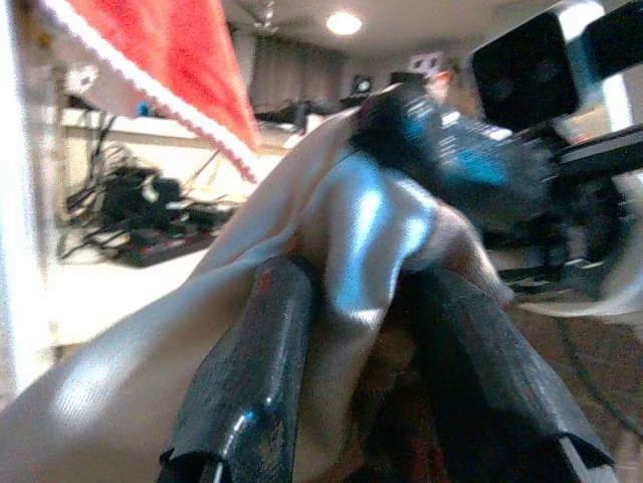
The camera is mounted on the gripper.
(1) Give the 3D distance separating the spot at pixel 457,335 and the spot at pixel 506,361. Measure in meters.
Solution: 0.009 meters
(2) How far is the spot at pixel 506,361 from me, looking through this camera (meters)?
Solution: 0.061 meters
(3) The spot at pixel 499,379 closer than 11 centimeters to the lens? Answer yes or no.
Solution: yes
